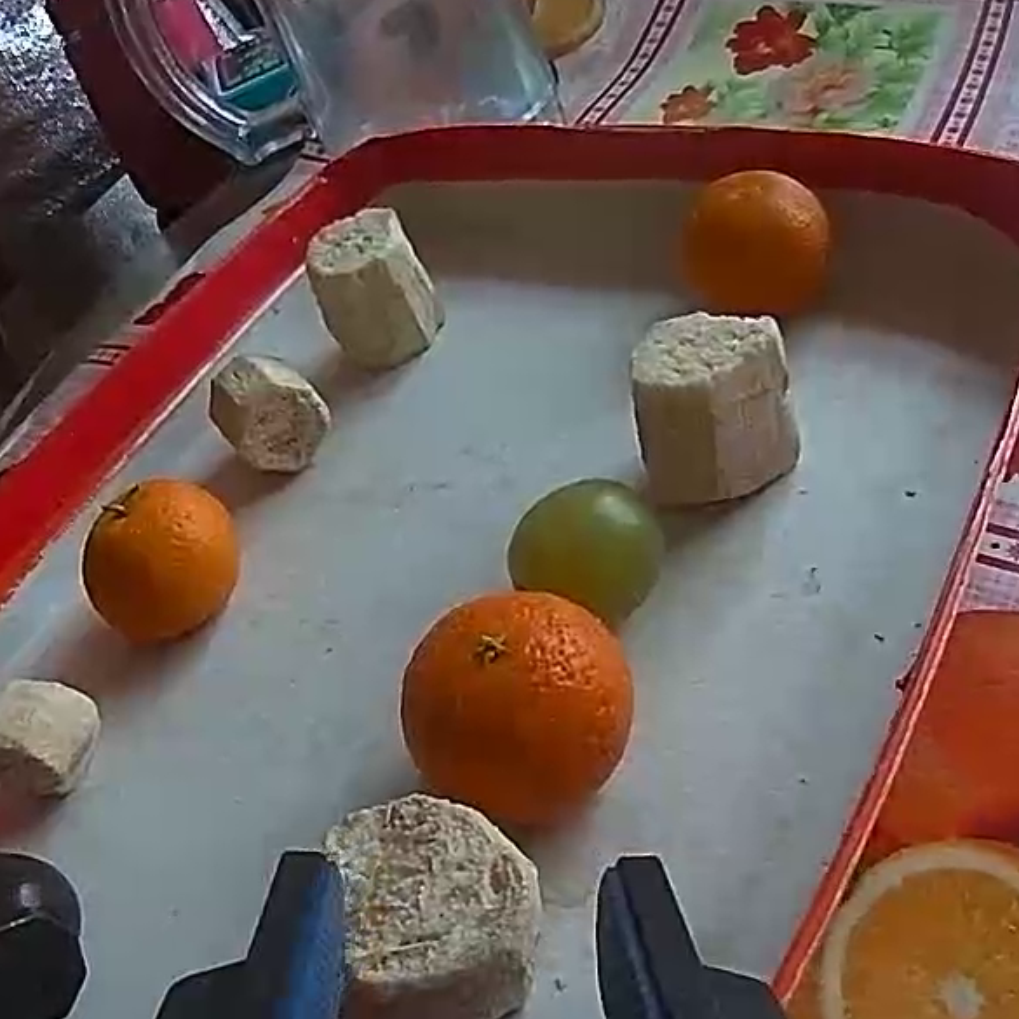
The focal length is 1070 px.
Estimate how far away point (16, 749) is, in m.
0.195
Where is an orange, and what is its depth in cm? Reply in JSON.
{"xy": [519, 687], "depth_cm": 15.4}
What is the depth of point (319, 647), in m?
0.213
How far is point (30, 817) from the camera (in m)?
0.208
